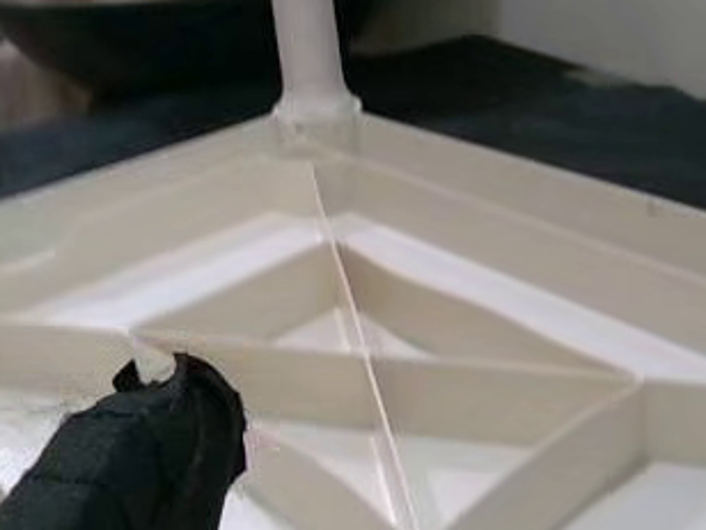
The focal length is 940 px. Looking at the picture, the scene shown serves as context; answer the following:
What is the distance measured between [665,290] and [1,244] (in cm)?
31.3

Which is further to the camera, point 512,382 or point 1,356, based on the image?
point 1,356

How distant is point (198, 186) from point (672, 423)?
28.3cm

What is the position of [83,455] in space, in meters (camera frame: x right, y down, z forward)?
(-0.022, 0.016, 0.080)

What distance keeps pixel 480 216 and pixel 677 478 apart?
17.7 centimetres

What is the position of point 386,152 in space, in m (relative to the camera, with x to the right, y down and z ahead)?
(0.020, -0.064, 0.533)

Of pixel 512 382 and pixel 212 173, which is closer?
pixel 512 382

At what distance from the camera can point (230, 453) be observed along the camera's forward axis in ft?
0.345

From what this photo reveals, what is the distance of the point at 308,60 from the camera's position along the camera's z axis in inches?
22.00

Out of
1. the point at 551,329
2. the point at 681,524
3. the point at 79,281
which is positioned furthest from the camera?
the point at 79,281

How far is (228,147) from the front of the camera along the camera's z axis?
1.781 ft

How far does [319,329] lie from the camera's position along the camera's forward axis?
397mm

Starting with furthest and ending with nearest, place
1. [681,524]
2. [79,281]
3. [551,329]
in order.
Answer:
[79,281] → [551,329] → [681,524]

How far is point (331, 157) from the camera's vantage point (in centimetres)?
53.0

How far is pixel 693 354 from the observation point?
34.9 cm

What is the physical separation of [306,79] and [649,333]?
283 millimetres

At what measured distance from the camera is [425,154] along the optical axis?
1.692 ft

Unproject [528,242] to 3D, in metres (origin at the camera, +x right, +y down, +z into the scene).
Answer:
(0.080, -0.011, 0.416)

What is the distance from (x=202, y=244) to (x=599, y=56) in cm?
38.7

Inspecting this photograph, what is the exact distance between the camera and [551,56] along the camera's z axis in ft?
2.509

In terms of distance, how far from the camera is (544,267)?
1.326 ft

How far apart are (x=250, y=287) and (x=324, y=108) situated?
0.599 ft
